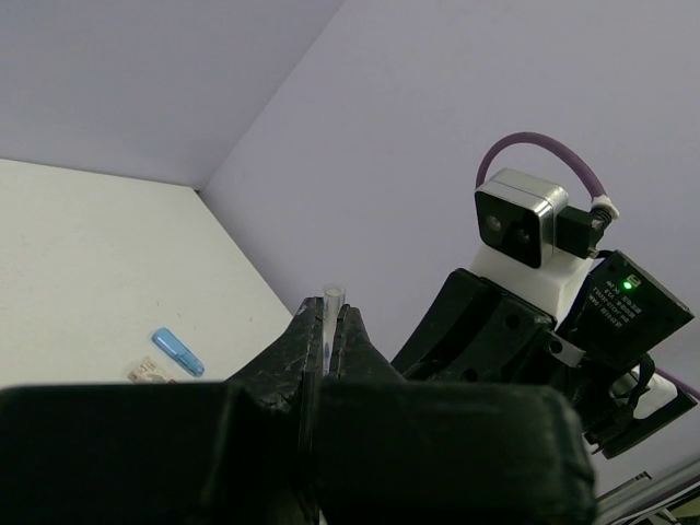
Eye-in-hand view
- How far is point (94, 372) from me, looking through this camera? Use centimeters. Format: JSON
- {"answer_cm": 48.5}
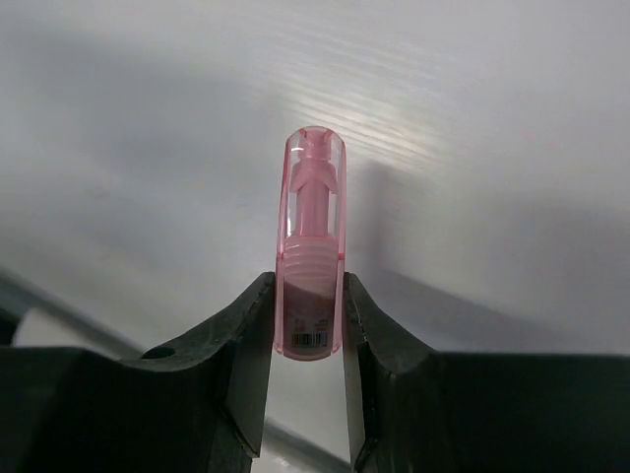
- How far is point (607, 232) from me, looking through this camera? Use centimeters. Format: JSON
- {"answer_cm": 16.2}
